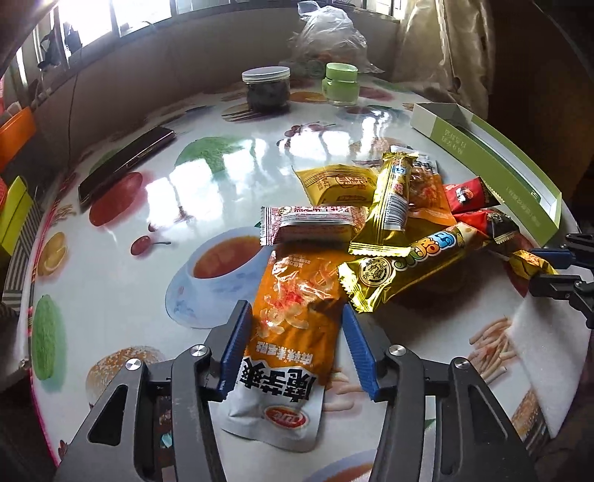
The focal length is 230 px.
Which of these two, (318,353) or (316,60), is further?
(316,60)

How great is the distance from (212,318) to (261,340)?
37mm

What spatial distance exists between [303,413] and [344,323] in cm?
5.3

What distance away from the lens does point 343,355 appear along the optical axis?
11.2cm

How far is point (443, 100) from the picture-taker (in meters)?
0.496

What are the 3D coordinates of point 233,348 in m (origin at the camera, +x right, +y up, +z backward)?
(-0.024, -0.039, -0.082)

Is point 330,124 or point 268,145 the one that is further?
point 330,124

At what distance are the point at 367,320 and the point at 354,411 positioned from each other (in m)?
0.053

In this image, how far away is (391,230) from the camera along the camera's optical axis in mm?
122

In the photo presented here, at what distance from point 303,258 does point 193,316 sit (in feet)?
0.250

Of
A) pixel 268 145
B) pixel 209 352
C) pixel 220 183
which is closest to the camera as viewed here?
pixel 209 352

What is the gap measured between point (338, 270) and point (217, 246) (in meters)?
0.083

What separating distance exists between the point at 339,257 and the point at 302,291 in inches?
1.25

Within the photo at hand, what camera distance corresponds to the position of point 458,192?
164mm

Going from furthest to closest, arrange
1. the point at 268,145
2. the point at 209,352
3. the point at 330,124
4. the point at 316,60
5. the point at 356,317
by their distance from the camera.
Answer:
the point at 316,60 → the point at 330,124 → the point at 268,145 → the point at 356,317 → the point at 209,352

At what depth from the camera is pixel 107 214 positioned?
0.180m

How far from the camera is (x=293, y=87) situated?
1.170 feet

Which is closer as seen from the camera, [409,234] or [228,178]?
[409,234]

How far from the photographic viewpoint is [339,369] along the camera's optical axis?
4.25 inches

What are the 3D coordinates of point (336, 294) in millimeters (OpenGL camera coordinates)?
(22, -24, -120)

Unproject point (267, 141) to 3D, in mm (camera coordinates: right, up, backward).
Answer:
(-31, 118, -230)

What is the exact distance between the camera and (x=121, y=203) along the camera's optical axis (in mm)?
188

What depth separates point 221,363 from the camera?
0.070 metres
